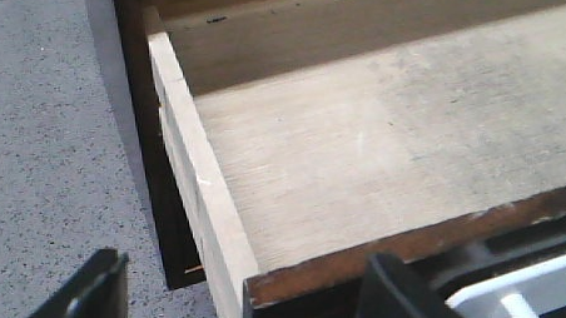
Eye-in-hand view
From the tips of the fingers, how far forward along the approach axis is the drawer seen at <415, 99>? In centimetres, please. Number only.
20.7

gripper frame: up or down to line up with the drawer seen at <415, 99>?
down

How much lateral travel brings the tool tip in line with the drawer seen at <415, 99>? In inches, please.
right 3.6

